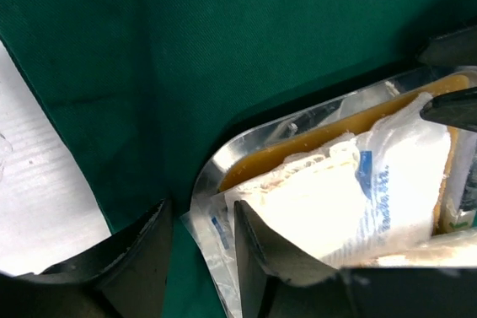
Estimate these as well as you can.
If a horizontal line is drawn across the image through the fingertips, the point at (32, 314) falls below it.
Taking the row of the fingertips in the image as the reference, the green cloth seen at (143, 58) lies above it.
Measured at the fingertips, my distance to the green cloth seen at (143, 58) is 6.7 cm.
